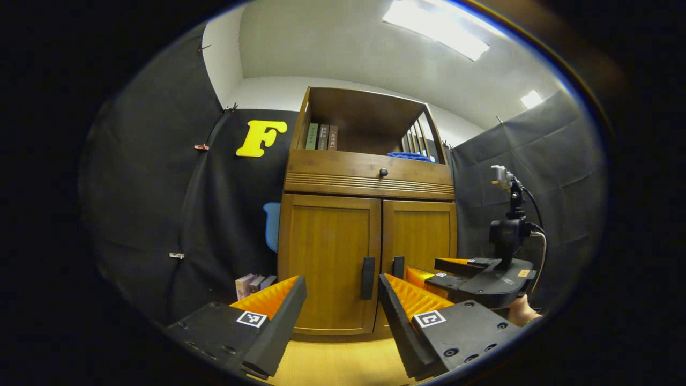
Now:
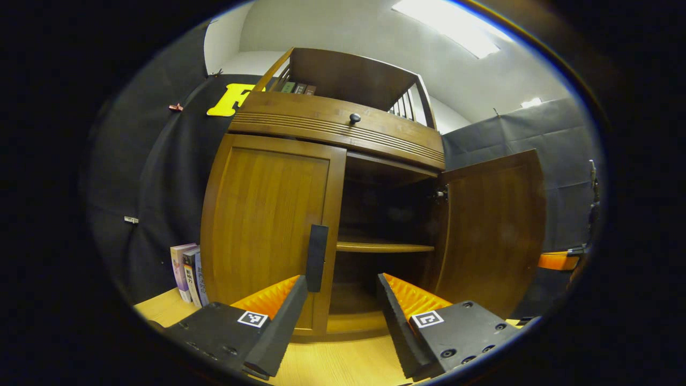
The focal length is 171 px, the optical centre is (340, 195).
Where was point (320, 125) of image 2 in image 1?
[358, 181]
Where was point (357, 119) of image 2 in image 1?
[385, 172]
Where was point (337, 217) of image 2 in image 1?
[379, 249]
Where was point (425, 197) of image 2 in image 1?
hidden
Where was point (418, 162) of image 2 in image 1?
[435, 198]
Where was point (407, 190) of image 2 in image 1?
hidden
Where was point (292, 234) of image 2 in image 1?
[350, 264]
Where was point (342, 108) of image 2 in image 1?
[370, 162]
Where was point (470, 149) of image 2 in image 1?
[479, 160]
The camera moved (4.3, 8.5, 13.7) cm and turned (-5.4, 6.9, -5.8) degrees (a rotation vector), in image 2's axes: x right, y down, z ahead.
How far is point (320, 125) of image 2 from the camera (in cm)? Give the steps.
Same point in image 1: (358, 181)
Lens distortion: too large to triangulate
Depth by eye ≈ 34.2 cm
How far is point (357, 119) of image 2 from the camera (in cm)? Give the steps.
Same point in image 1: (385, 172)
Lens distortion: too large to triangulate
Depth by eye ≈ 34.4 cm
